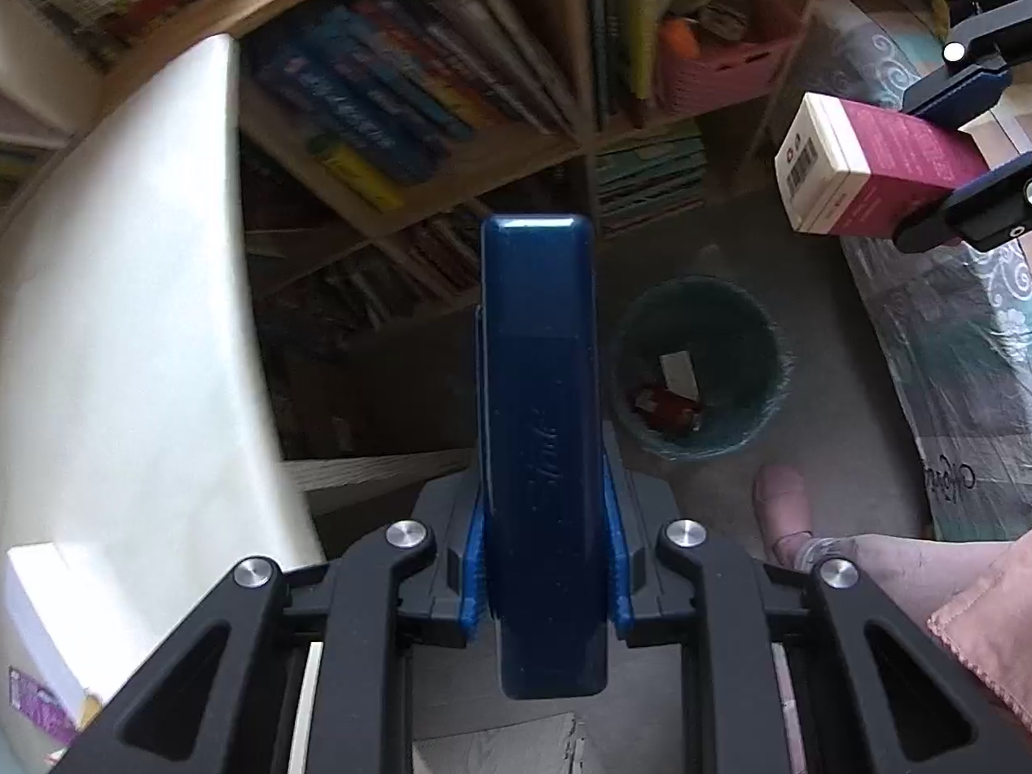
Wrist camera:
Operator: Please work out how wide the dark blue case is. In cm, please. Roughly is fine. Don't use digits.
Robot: Two centimetres.
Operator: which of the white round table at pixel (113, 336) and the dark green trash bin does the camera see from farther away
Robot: The dark green trash bin.
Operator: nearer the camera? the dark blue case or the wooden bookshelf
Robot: The dark blue case.
